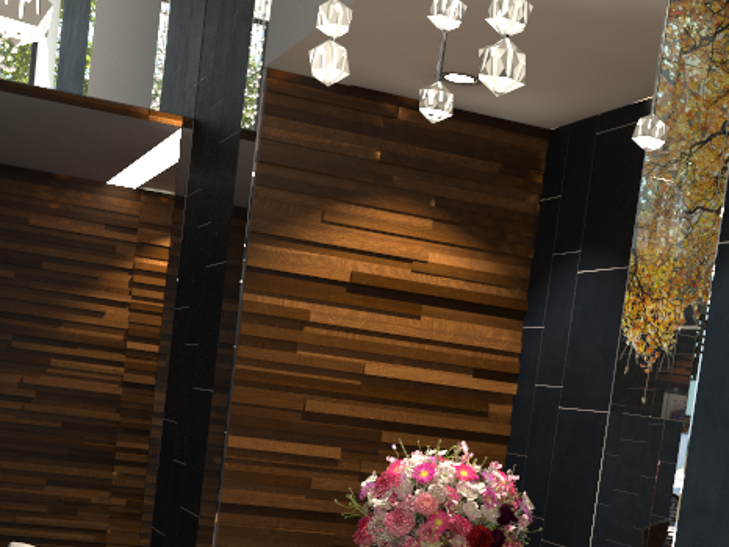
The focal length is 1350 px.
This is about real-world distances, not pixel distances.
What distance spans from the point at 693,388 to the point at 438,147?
146 inches

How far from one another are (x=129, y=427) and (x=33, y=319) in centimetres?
98

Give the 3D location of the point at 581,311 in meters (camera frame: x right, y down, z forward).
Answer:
(0.89, 0.16, 5.60)

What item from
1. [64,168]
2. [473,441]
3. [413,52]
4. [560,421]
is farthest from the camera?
[64,168]

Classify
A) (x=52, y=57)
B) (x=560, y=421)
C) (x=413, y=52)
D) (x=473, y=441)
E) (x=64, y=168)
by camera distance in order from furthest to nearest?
1. (x=64, y=168)
2. (x=52, y=57)
3. (x=473, y=441)
4. (x=560, y=421)
5. (x=413, y=52)

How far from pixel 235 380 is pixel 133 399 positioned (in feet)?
14.1

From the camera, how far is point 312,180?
5.82m

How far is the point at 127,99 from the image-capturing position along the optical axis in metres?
6.97

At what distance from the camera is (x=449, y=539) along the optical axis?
4799 mm

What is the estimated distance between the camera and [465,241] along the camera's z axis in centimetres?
602

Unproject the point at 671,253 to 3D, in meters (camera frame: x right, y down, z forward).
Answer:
(0.57, -0.03, 2.52)

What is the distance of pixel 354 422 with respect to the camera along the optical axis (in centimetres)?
582

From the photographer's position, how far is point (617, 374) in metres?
2.64

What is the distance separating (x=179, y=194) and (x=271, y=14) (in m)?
1.68

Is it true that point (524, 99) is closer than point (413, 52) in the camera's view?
No

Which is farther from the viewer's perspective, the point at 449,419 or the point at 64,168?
the point at 64,168

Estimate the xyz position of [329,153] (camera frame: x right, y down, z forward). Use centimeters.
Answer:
(-14, -47, 585)

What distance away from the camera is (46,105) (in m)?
7.30

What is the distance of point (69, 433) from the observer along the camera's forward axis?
31.7ft

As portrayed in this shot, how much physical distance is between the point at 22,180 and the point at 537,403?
16.5 ft

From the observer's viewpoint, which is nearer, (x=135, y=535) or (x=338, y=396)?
(x=338, y=396)

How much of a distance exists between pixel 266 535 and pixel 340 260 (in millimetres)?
1202

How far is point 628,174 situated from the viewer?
214 inches
